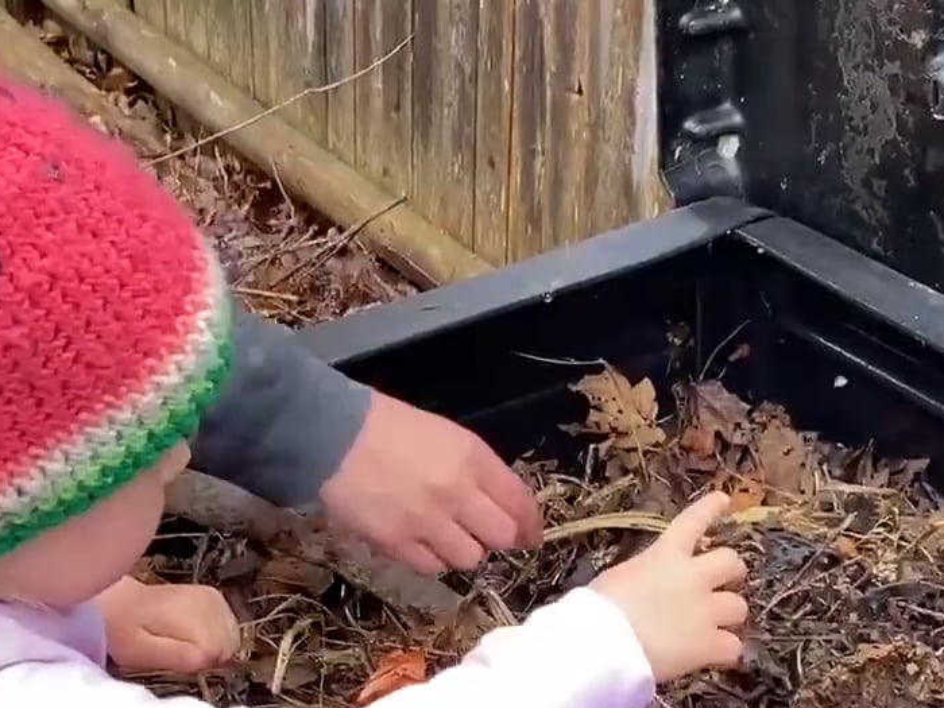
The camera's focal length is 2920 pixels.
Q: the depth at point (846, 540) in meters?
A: 1.50 metres
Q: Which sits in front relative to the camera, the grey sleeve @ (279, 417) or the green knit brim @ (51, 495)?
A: the green knit brim
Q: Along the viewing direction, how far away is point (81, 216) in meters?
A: 1.01 metres
